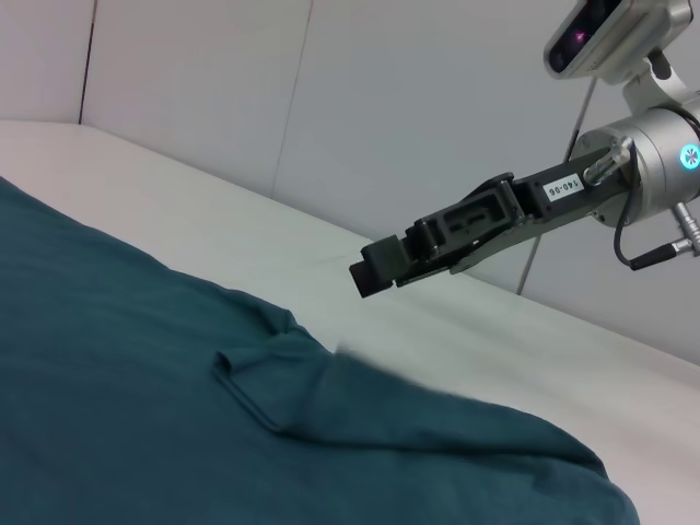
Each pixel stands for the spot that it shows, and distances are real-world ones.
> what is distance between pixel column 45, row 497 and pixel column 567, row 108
Roughly 26.7 inches.
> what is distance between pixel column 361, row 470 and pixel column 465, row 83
Roughly 22.9 inches.
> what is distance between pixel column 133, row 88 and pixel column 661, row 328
Roughly 33.2 inches.
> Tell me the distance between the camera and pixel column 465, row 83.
Around 32.4 inches.
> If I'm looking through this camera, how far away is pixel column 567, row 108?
It's 30.5 inches away.
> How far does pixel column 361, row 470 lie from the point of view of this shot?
Approximately 14.7 inches.
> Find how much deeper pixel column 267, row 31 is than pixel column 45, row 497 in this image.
Roughly 25.5 inches.
